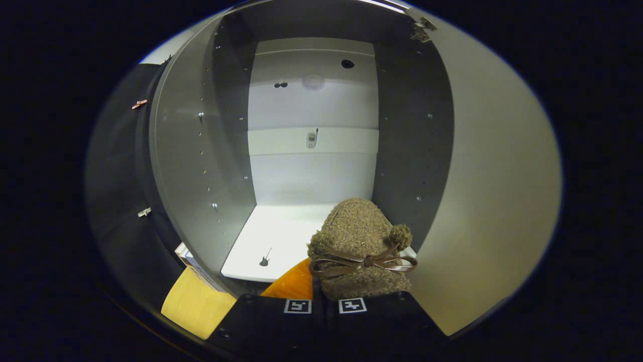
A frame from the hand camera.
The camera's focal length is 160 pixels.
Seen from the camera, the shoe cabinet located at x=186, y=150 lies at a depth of one hundred fifty-four millimetres.
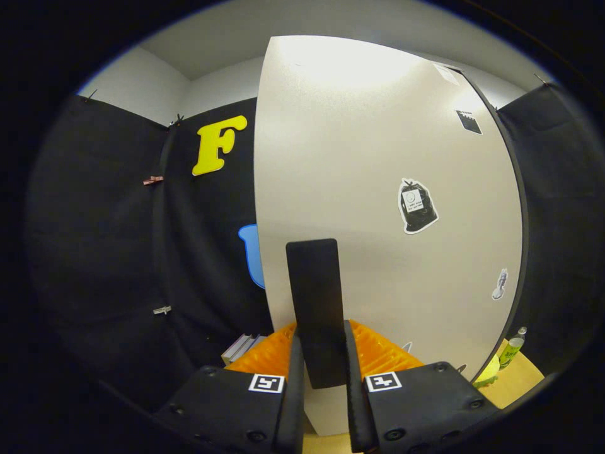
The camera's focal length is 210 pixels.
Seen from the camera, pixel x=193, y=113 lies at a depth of nine hundred forty-nine millimetres.
